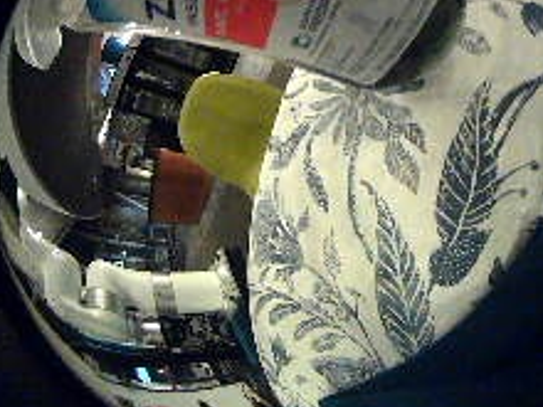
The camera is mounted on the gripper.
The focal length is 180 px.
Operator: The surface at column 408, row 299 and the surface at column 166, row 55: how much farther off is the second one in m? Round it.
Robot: Estimated 2.18m.
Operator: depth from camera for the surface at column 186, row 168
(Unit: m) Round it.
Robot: That's 2.35m.
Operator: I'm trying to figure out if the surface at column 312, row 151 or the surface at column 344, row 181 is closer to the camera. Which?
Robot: The surface at column 344, row 181 sits closer.
